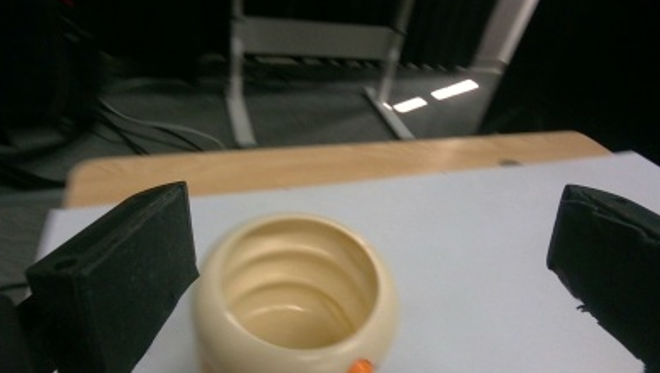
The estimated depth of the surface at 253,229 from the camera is 8.1 inches.
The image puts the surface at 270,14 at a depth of 68.8 inches.
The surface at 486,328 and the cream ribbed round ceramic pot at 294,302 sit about 6.1 inches from each other.
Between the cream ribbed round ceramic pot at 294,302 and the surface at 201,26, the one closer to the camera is the cream ribbed round ceramic pot at 294,302.
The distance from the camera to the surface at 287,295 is 10.3 inches.
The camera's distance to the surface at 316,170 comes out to 17.6 inches.
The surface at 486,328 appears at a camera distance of 11.5 inches.
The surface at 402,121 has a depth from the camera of 73.6 inches.
